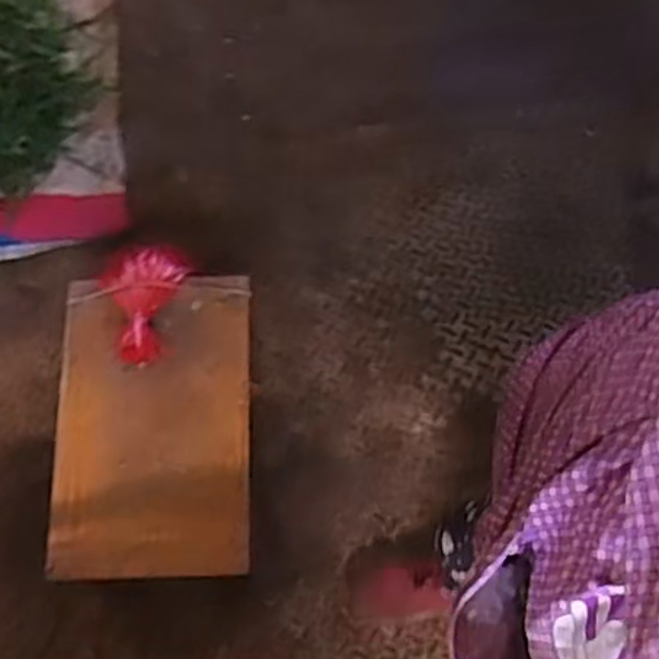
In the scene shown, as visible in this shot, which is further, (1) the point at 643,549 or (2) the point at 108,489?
(2) the point at 108,489

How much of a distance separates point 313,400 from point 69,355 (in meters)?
0.418

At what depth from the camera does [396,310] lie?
1586mm

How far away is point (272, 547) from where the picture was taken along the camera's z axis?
137.7 centimetres

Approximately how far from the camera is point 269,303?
162.4cm

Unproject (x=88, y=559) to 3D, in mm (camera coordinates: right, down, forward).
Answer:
(-325, 309, 1136)

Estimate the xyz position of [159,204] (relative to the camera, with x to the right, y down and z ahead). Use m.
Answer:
(-0.330, -0.239, 1.722)

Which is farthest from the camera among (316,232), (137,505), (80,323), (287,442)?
(316,232)

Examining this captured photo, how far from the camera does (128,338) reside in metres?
1.277

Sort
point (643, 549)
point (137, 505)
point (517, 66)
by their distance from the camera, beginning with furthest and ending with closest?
point (517, 66)
point (137, 505)
point (643, 549)

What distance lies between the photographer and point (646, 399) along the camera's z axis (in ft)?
1.369

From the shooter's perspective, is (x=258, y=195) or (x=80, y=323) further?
(x=258, y=195)

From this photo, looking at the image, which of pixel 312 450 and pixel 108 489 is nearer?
pixel 108 489

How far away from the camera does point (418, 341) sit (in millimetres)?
1553

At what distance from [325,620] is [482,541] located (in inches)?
30.70

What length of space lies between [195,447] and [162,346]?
0.553ft

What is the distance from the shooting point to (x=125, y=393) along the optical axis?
50.11 inches

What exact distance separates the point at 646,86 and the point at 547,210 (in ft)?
1.091

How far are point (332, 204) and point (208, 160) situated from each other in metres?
0.252

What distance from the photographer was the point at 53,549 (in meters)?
1.135

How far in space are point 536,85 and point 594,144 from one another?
18.8 cm

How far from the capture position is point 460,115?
1.821m

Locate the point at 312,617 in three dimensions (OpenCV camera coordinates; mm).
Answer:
(-27, 443, 1289)
